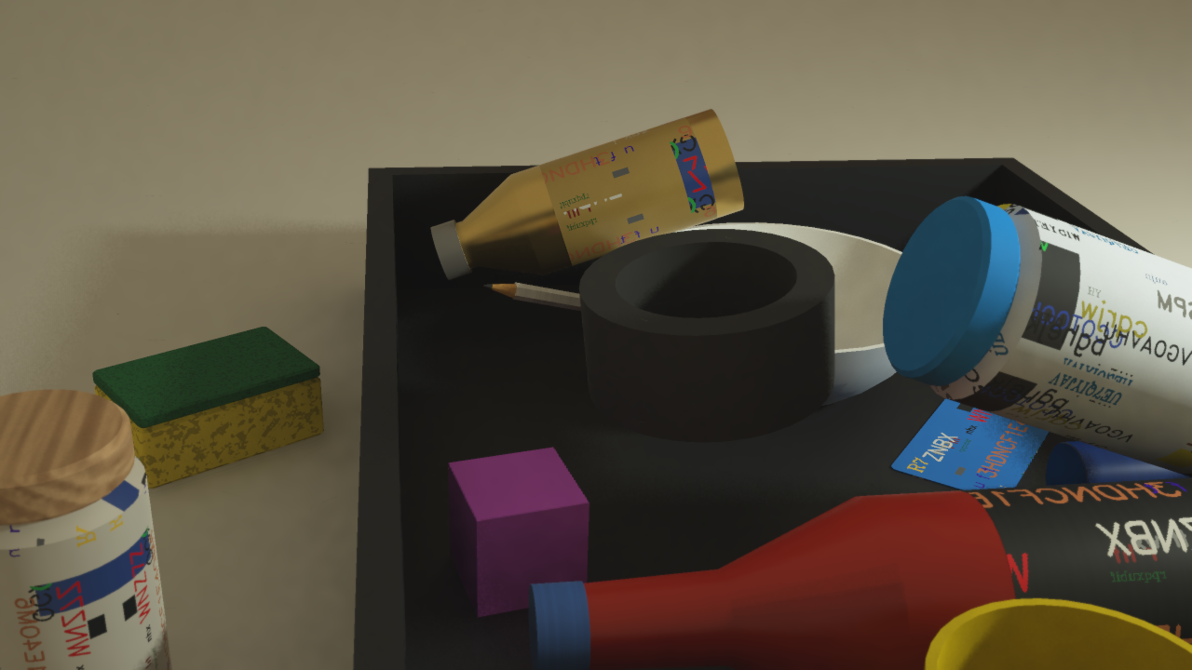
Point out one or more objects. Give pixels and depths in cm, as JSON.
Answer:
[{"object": "sponge", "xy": [215, 402], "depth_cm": 58.2}, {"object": "jar", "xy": [1047, 328], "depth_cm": 44.2}]

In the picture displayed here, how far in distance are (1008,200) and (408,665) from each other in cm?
50.3

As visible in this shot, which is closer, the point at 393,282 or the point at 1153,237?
the point at 393,282

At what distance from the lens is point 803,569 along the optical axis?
42.5 cm

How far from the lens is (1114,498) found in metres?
0.445

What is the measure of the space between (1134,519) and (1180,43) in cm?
126.8

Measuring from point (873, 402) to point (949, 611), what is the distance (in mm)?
264

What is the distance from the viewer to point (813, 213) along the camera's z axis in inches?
31.62

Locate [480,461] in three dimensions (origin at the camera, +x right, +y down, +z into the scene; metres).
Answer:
(-0.046, 0.050, 0.518)

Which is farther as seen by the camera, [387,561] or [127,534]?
[387,561]

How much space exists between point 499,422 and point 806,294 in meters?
0.183

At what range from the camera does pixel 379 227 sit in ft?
2.212

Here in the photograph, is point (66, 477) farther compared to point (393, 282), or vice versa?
point (393, 282)

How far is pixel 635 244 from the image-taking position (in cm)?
58.5

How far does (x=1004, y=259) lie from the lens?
442 millimetres

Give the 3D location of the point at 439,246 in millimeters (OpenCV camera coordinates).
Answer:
(-83, -47, 689)

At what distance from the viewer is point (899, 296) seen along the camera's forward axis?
1.615 feet

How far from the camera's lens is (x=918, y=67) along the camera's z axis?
4.506 ft
